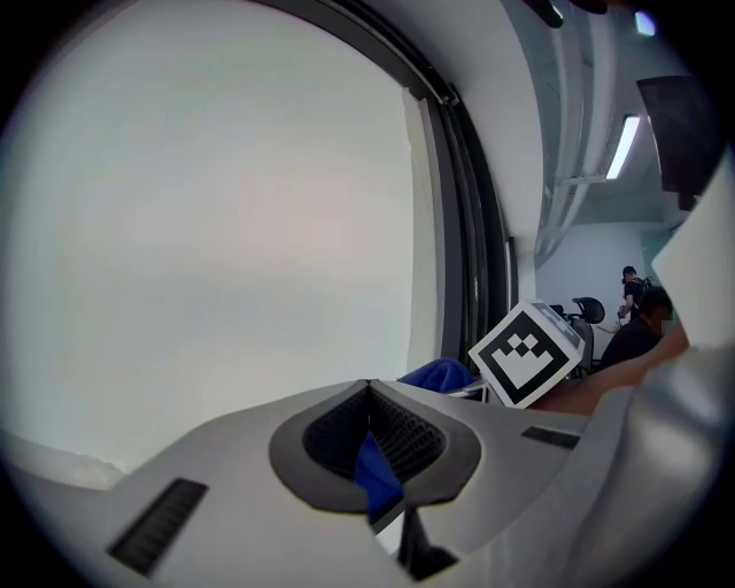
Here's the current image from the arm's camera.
Which is nearer in depth, the point at <517, 238> or the point at <473, 334>? Tell me briefly.
The point at <473, 334> sits closer.
closer one? the point at <438, 401> / the cloth at <436, 373>
Tell me briefly.
The point at <438, 401> is closest.
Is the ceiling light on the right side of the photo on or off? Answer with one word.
On
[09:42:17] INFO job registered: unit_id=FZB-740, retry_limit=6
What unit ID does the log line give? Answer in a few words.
FZB-740
The point at <424, 203> is how far from the camera? (Unit: millimetres) Tell me briefly.
311 millimetres, roughly.
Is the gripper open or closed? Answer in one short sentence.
The gripper is closed, with blue material held between its fingers.
For this image, determine the depth of the point at <414, 233>. (Unit: millimetres) Tell me briefly.
The point at <414, 233> sits about 289 millimetres away.
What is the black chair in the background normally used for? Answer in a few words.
Sitting on
